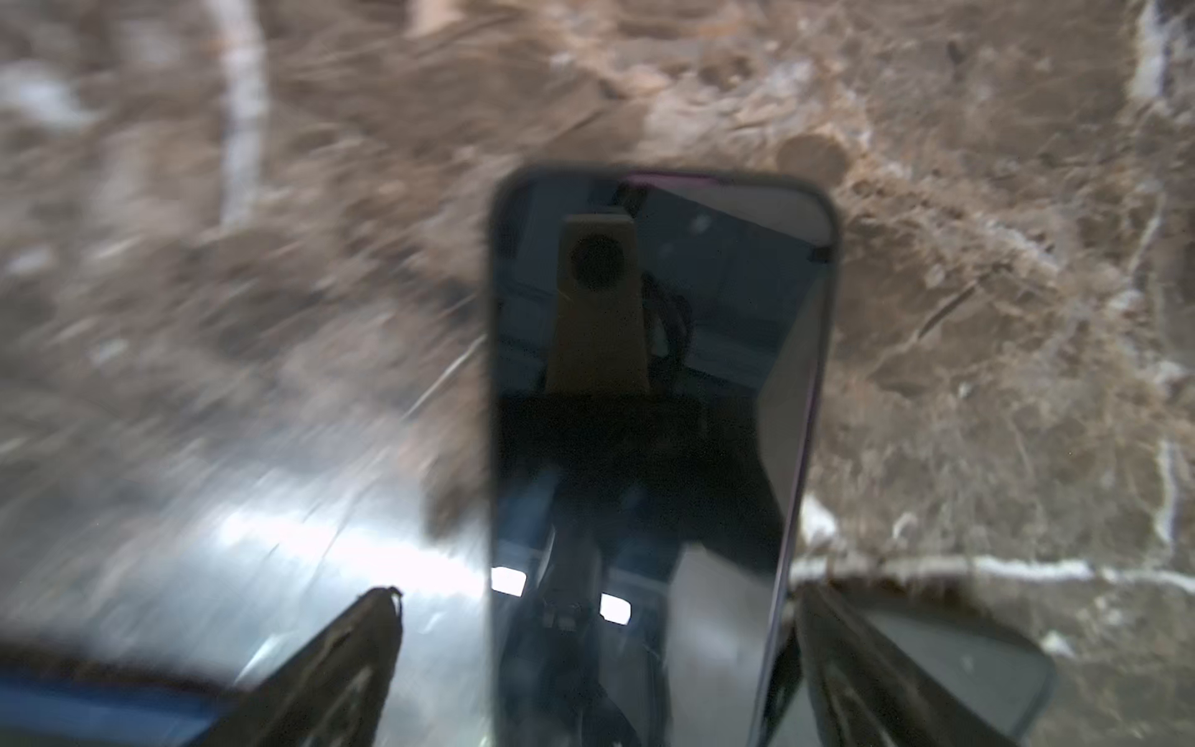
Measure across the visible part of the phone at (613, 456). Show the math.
Physical size ≈ 7.4 cm
Edge pixels: (492, 454), (807, 461)
Apparent size = √((807 − 492)² + (461 − 454)²) = 315 px
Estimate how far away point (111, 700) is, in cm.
11.0
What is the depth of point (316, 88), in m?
0.08
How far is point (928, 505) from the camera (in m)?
0.11
